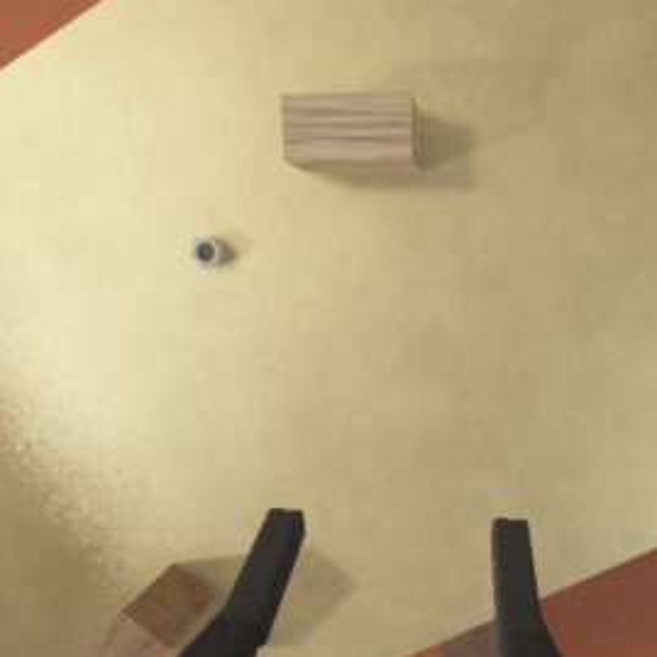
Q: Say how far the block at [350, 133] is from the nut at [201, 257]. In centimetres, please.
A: 13.8 cm
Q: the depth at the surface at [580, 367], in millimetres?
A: 373 mm
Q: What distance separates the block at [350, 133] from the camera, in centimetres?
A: 36.1 cm
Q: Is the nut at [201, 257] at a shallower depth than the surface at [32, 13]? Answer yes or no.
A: yes
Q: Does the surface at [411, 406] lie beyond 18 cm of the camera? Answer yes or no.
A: yes
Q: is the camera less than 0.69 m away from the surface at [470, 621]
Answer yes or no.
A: yes
